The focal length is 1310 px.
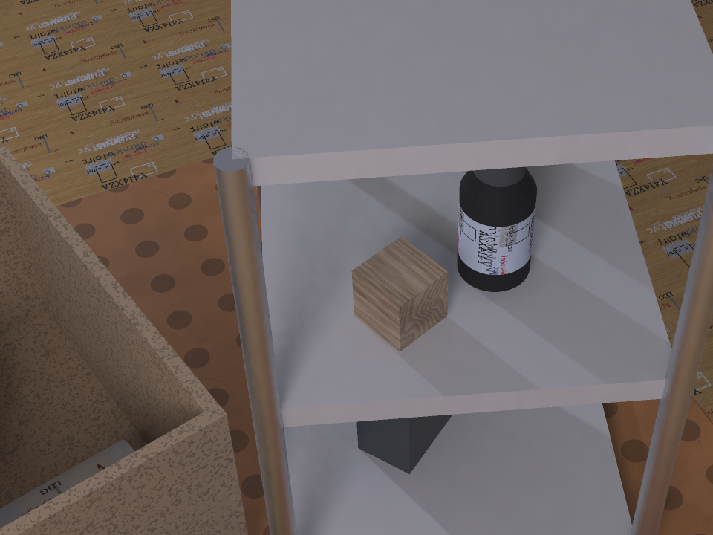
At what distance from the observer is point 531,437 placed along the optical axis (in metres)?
0.94

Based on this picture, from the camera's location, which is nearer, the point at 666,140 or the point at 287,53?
the point at 666,140

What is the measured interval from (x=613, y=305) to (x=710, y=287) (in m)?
0.11

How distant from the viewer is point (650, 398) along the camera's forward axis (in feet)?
2.44

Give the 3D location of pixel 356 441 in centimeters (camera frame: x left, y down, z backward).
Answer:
(0.0, 12.5, -93.8)

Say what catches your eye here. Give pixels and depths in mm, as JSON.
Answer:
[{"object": "bottle", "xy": [495, 227], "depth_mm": 741}]

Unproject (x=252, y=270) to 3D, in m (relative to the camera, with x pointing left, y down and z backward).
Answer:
(0.050, 0.001, -0.633)

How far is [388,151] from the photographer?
0.59 meters

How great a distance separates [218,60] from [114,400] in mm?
1588

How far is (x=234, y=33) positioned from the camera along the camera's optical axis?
0.65 m

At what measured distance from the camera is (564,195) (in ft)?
2.74

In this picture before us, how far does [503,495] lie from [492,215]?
253 millimetres

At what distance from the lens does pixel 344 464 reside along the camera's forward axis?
36.41 inches

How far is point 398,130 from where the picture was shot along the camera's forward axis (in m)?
0.60

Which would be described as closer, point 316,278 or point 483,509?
point 316,278

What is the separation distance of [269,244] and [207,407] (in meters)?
0.11

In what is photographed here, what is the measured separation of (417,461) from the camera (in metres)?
0.92

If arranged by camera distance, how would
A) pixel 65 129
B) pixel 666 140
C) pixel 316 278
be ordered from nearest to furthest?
pixel 666 140 < pixel 316 278 < pixel 65 129
